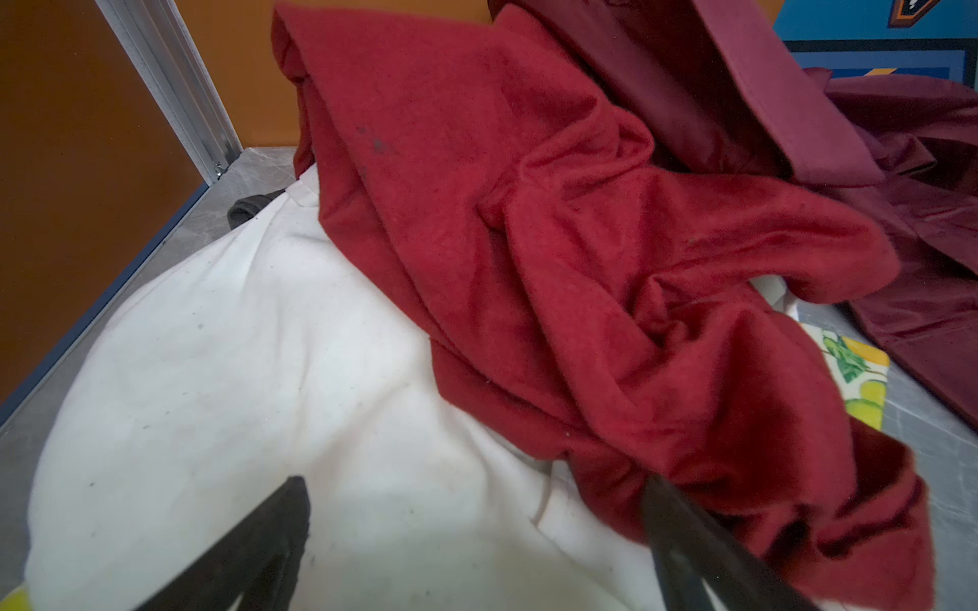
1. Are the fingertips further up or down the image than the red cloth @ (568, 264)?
Down.
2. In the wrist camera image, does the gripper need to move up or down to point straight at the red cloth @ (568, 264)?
Up.
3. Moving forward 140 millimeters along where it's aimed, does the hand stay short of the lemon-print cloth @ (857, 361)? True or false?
False.
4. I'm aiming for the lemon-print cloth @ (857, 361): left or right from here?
Right.
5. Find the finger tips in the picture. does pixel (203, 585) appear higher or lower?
Lower.
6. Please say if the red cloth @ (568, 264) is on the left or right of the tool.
Right.
